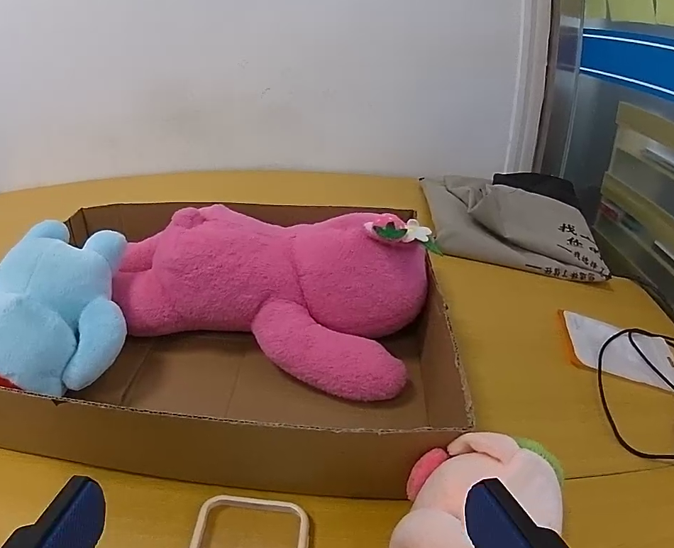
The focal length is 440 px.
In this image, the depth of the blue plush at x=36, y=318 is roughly 29.2 cm.
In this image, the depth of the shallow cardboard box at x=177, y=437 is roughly 24.8 cm.
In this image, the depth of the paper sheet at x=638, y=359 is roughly 45.2 cm.
